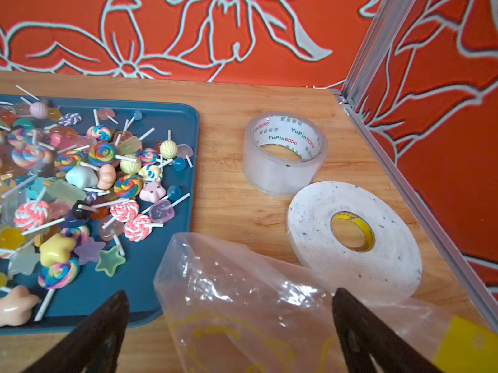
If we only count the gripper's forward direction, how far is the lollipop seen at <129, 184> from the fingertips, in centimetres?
about 11.9cm
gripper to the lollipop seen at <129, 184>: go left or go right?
left
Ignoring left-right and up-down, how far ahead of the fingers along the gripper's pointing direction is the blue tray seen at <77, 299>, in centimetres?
about 4.0cm
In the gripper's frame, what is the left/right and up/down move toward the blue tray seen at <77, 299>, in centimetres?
left: 11.7cm, down: 5.6cm
